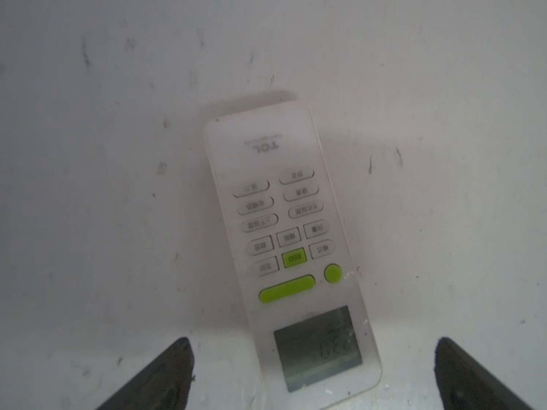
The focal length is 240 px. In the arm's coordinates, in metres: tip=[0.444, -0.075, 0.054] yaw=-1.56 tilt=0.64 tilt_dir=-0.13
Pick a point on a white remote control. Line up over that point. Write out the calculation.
White remote control: pixel (304, 305)
Going straight down, the gripper lands at: (299, 332)
Gap right in the picture ~ 0.002 m
Gap up in the picture ~ 0.011 m
Picture right, in the arm's axes = (cos(yaw), sin(yaw)) = (cos(-1.56), sin(-1.56)) = (0.011, -1.000)
Picture up, in the arm's axes = (-sin(yaw), cos(yaw)) = (1.000, 0.011)
Move = gap right * picture right + gap up * picture up = 0.002 * (0.011, -1.000) + 0.011 * (1.000, 0.011) = (0.011, -0.002) m
New position = tip + move = (0.444, -0.075) + (0.011, -0.002) = (0.455, -0.077) m
Length of the move = sqrt(0.011**2 + (-0.002)**2) = 0.011 m
Lined up to begin with (within 0.02 m)? 0.011 < 0.02, so yes
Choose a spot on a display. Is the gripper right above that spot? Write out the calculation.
Display: pixel (316, 344)
Going straight down, the gripper lands at: (299, 332)
Gap right in the picture ~ 0.008 m
Gap up in the picture ~ -0.006 m
Picture right, in the arm's axes = (cos(yaw), sin(yaw)) = (cos(-1.56), sin(-1.56)) = (0.011, -1.000)
Picture up, in the arm's axes = (-sin(yaw), cos(yaw)) = (1.000, 0.011)
Move = gap right * picture right + gap up * picture up = 0.008 * (0.011, -1.000) + (-0.006) * (1.000, 0.011) = (-0.006, -0.008) m
New position = tip + move = (0.444, -0.075) + (-0.006, -0.008) = (0.438, -0.083) m
Length of the move = sqrt((-0.006)**2 + (-0.008)**2) = 0.010 m
Lined up (within 0.02 m)? 0.010 < 0.02, so yes
